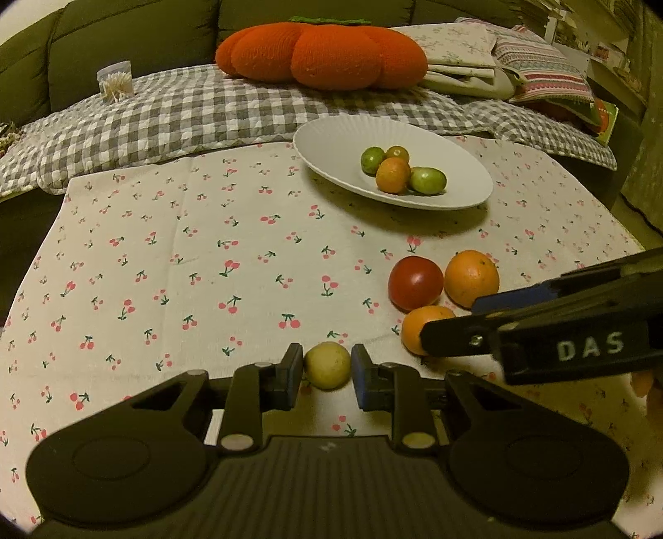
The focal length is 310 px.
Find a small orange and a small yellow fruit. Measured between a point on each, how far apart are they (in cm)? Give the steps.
Small orange: pixel (414, 328), depth ≈ 17.0 cm
Small yellow fruit: pixel (327, 365), depth ≈ 15.6 cm
Gap in the image plane ≈ 5.3 cm
Depth gap = 17.0 − 15.6 = 1.4 cm
Total distance = √(gap in the image plane² + depth gap²) = √(5.3² + 1.4²) = 5.5 cm
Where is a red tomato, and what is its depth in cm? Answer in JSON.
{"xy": [415, 282], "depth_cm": 19.2}
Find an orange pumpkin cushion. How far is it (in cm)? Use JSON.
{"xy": [323, 54], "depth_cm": 33.0}
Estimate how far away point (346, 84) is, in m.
0.367
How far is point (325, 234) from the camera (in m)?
0.254
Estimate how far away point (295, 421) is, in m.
0.153
